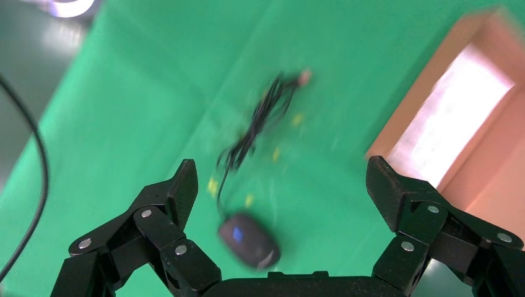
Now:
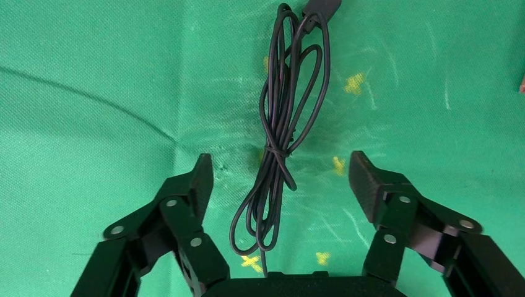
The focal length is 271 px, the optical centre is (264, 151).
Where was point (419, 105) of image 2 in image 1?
[328, 147]
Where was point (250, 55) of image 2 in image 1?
[263, 93]
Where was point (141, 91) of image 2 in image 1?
[207, 87]
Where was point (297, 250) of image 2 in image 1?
[245, 198]
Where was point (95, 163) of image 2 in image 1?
[167, 110]
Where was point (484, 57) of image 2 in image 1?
[362, 137]
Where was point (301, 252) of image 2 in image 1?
[247, 199]
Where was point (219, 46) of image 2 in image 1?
[251, 83]
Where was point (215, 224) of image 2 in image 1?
[210, 166]
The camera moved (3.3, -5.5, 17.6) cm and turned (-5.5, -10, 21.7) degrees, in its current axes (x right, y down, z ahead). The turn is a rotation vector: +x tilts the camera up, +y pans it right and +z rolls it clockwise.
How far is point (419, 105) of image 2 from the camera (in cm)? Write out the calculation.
Match in image 1: (328, 147)
Lens distortion: small
With the camera's turn undone = (328, 147) rotated by (5.5, 10, -21.7) degrees = (369, 86)
Disparity in x = 369 - 419 = -50 px
Pixels from centre = 369 - 264 = 105 px
Depth = (focal length * move right - pixels from centre * move ahead) / disparity = (271 * 3.3 - 105 * 17.6) / (-50) = (894.3 - 1848) / (-50) = -953.7 / (-50) = 19.1 cm
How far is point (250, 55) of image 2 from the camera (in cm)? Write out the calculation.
Match in image 1: (263, 93)
Lens distortion: small
With the camera's turn undone = (263, 93) rotated by (5.5, 10, -21.7) degrees = (283, 61)
Disparity in x = 283 - 250 = 33 px
Pixels from centre = 283 - 264 = 19 px
Depth = (focal length * move right - pixels from centre * move ahead) / disparity = (271 * 3.3 - 19 * 17.6) / 33 = (894.3 - 334.4) / 33 = 559.9 / 33 = 17.0 cm
